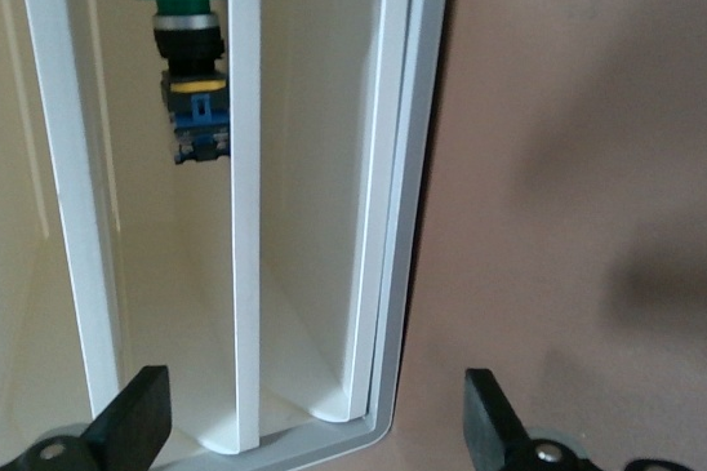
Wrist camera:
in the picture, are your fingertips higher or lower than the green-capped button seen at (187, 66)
Lower
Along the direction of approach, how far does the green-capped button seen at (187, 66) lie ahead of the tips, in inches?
2.7
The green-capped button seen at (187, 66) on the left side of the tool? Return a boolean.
True
